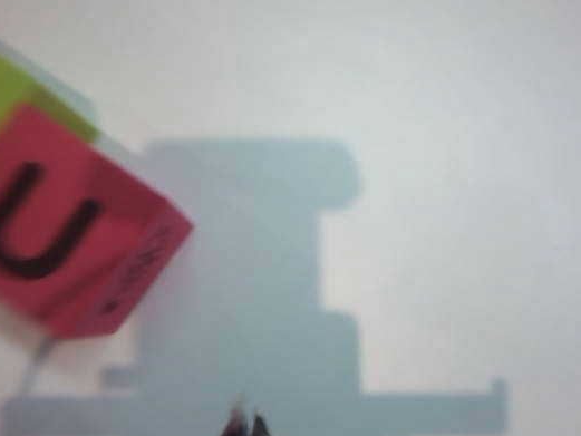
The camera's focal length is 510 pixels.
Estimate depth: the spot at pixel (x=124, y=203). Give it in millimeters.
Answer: about 145 mm
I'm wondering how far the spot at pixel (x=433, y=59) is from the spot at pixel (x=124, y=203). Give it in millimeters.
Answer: about 132 mm
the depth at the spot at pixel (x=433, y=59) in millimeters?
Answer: about 202 mm
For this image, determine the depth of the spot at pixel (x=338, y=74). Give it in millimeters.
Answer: about 201 mm
